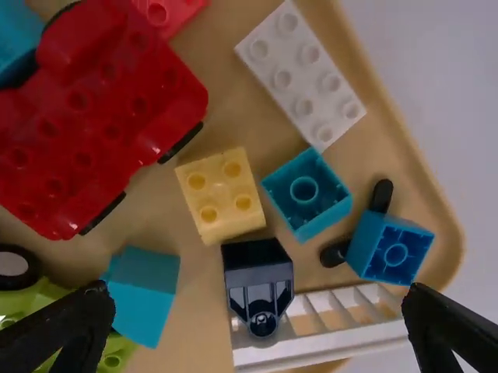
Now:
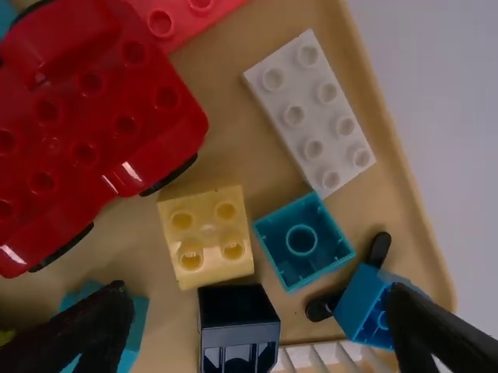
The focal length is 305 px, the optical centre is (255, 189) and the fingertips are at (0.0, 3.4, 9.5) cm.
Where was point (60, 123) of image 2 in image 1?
[88, 110]
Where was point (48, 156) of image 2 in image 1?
[83, 138]
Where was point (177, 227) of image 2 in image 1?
[193, 187]
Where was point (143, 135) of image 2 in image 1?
[155, 111]
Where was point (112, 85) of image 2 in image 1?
[125, 72]
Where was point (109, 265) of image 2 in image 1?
[144, 230]
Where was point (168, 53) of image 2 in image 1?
[167, 39]
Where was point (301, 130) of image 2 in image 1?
[291, 91]
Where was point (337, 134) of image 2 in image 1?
[325, 91]
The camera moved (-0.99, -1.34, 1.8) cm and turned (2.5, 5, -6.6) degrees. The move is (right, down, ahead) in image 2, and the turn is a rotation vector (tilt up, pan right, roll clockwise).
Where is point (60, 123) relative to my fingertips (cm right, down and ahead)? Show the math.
In image 1: (88, 110)
Lens distortion: small
With the camera's turn undone = (88, 110) rotated by (-2.5, -5, 6.6) degrees = (64, 99)
Disparity in y = 99 - 123 = -24 px
Pixels from centre = 99 - 189 = -90 px
Depth = (focal length × move down - pixels from centre × move ahead) / disparity = (305 × (-1.34) - (-90) × 1.8) / (-24) = (-408.7 - (-162)) / (-24) = -246.7 / (-24) = 10.3 cm
Right of the camera = (x - centre x) × depth / focal length = (60 - 255) × 10.3 / 305 = -6.6 cm
Down from the camera = (y - centre y) × depth / focal length = (123 - 189) × 10.3 / 305 = -2.2 cm
From the fingertips = (right, down, depth) - fingertips = (-6.6, -2.2, 10.3) - (0.0, 3.4, 9.5) = (-6.6, -5.6, 0.8) cm
Between the fingers? no
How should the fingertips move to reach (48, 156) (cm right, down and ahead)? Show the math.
In image 1: (83, 138)
Lens distortion: small
With the camera's turn undone = (83, 138) rotated by (-2.5, -5, 6.6) degrees = (54, 127)
Disparity in y = 127 - 156 = -29 px
Pixels from centre = 127 - 189 = -62 px
Depth = (focal length × move down - pixels from centre × move ahead) / disparity = (305 × (-1.34) - (-62) × 1.8) / (-29) = (-408.7 - (-111.6)) / (-29) = -297.1 / (-29) = 10.2 cm
Right of the camera = (x - centre x) × depth / focal length = (48 - 255) × 10.2 / 305 = -6.9 cm
Down from the camera = (y - centre y) × depth / focal length = (156 - 189) × 10.2 / 305 = -1.1 cm
From the fingertips = (right, down, depth) - fingertips = (-6.9, -1.1, 10.2) - (0.0, 3.4, 9.5) = (-6.9, -4.5, 0.7) cm
Between the fingers? no
